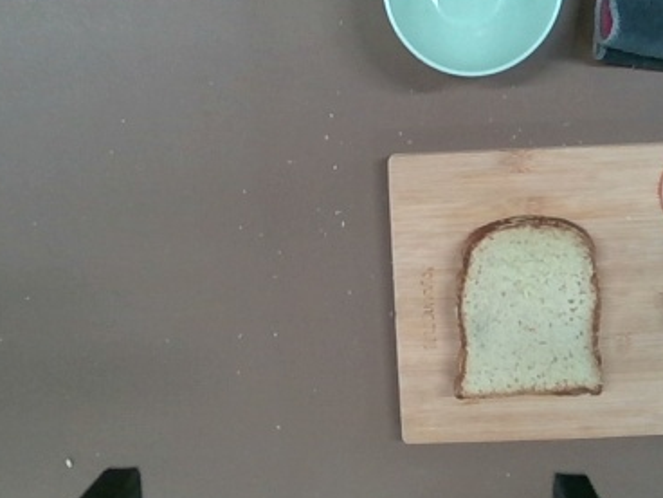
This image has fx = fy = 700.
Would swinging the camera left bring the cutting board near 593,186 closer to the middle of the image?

no

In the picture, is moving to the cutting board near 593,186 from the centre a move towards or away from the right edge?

towards

